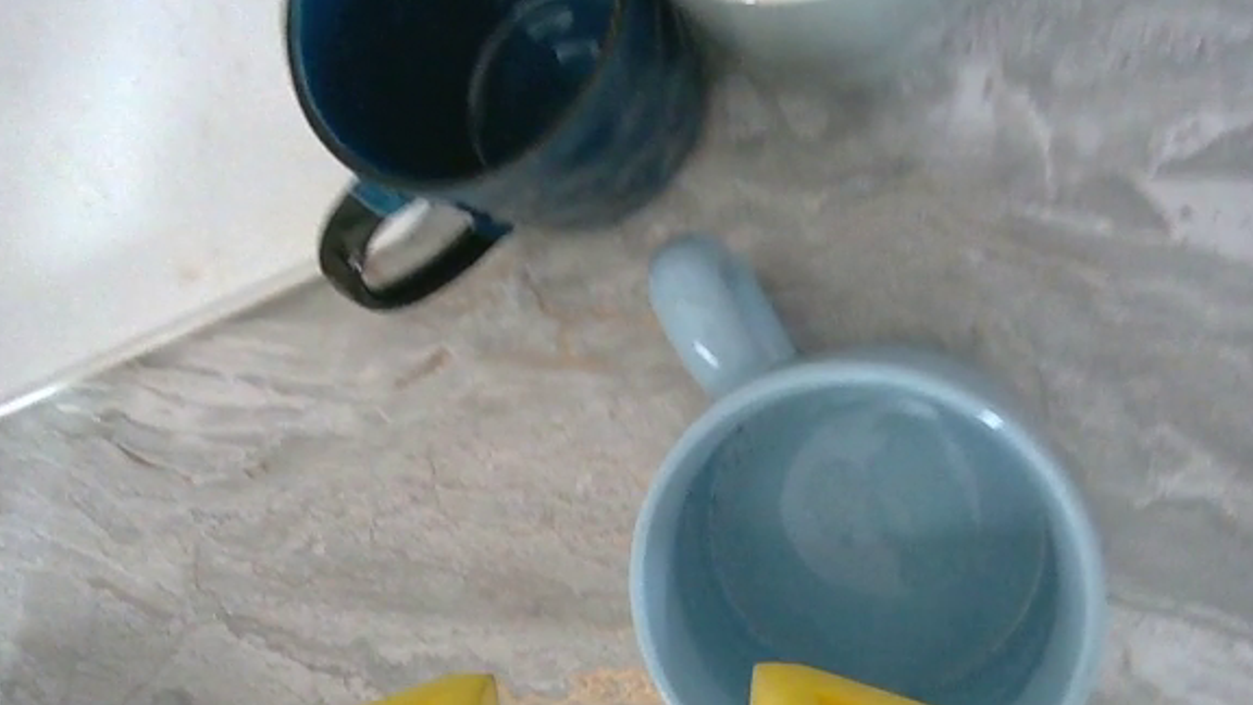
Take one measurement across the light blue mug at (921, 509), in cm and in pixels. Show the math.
True span ≈ 8.3 cm
Opposite edges: (642, 509), (1086, 509)
Apparent span = 1086 - 642 = 444 px
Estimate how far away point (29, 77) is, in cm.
35.1
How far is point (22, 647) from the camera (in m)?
0.361
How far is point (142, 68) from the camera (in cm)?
33.0
